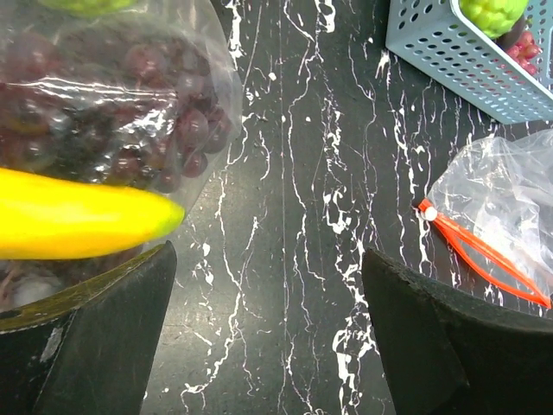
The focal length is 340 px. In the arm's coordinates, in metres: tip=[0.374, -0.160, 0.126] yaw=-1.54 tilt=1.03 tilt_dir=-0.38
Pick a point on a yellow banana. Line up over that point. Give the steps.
Yellow banana: at (54, 220)
Going straight down, the gripper lands at: (182, 240)
Offset right in the image ≈ -0.080 m
Offset up in the image ≈ 0.014 m
Image right, in the arm's axes = (cos(yaw), sin(yaw)) = (cos(-1.54), sin(-1.54)) = (0.031, -1.000)
Image up, in the arm's axes = (-sin(yaw), cos(yaw)) = (1.000, 0.031)
Move = offset right × image right + offset up × image up = -0.080 × (0.031, -1.000) + 0.014 × (1.000, 0.031) = (0.012, 0.080) m
Target = tip + move = (0.374, -0.160) + (0.012, 0.080) = (0.386, -0.080) m
Distance to move = √(0.012² + 0.080²) = 0.081 m
Lined up before the move (within 0.02 m)? 0.081 ≥ 0.02, so no
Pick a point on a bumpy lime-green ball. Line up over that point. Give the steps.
Bumpy lime-green ball: at (494, 16)
Going straight down, the gripper lands at: (182, 240)
Offset right in the image ≈ 0.245 m
Offset up in the image ≈ 0.195 m
Image right, in the arm's axes = (cos(yaw), sin(yaw)) = (cos(-1.54), sin(-1.54)) = (0.031, -1.000)
Image up, in the arm's axes = (-sin(yaw), cos(yaw)) = (1.000, 0.031)
Move = offset right × image right + offset up × image up = 0.245 × (0.031, -1.000) + 0.195 × (1.000, 0.031) = (0.203, -0.239) m
Target = tip + move = (0.374, -0.160) + (0.203, -0.239) = (0.577, -0.399) m
Distance to move = √(0.203² + (-0.239)²) = 0.314 m
Lined up before the move (within 0.02 m)? 0.314 ≥ 0.02, so no
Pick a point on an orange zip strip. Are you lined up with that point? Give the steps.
Orange zip strip: at (455, 233)
Going straight down, the gripper lands at: (182, 240)
Offset right in the image ≈ 0.316 m
Offset up in the image ≈ -0.001 m
Image right, in the arm's axes = (cos(yaw), sin(yaw)) = (cos(-1.54), sin(-1.54)) = (0.031, -1.000)
Image up, in the arm's axes = (-sin(yaw), cos(yaw)) = (1.000, 0.031)
Move = offset right × image right + offset up × image up = 0.316 × (0.031, -1.000) + (-0.001) × (1.000, 0.031) = (0.009, -0.316) m
Target = tip + move = (0.374, -0.160) + (0.009, -0.316) = (0.383, -0.476) m
Distance to move = √(0.009² + (-0.316)²) = 0.316 m
Lined up (within 0.02 m)? 0.316 ≥ 0.02, so no
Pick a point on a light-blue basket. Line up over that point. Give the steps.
Light-blue basket: at (430, 34)
Going straight down, the gripper lands at: (182, 240)
Offset right in the image ≈ 0.219 m
Offset up in the image ≈ 0.191 m
Image right, in the arm's axes = (cos(yaw), sin(yaw)) = (cos(-1.54), sin(-1.54)) = (0.031, -1.000)
Image up, in the arm's axes = (-sin(yaw), cos(yaw)) = (1.000, 0.031)
Move = offset right × image right + offset up × image up = 0.219 × (0.031, -1.000) + 0.191 × (1.000, 0.031) = (0.198, -0.213) m
Target = tip + move = (0.374, -0.160) + (0.198, -0.213) = (0.572, -0.373) m
Distance to move = √(0.198² + (-0.213)²) = 0.291 m
Lined up before the move (within 0.02 m)? 0.291 ≥ 0.02, so no
